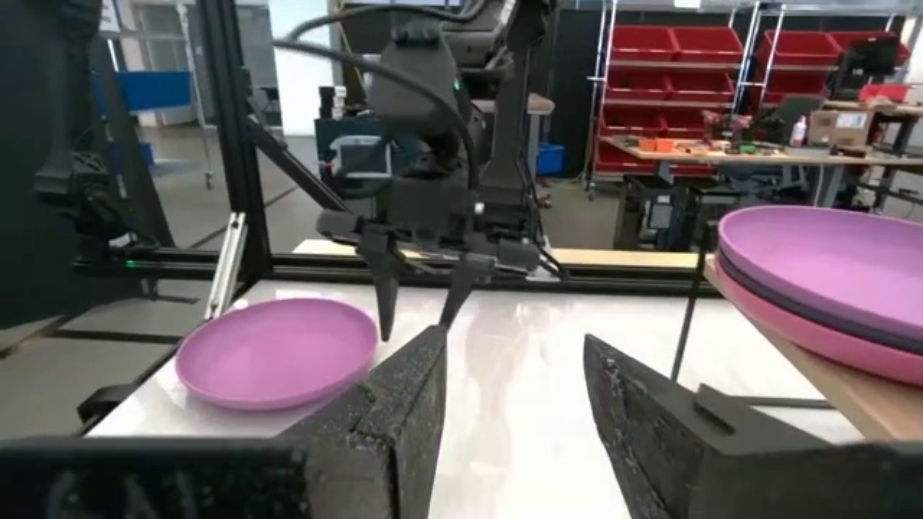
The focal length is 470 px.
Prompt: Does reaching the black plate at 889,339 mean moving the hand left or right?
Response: Right.

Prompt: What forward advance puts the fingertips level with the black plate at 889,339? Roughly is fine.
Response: 4 inches.

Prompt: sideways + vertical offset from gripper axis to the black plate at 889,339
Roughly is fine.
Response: Right by 7 inches and down by 2 inches.

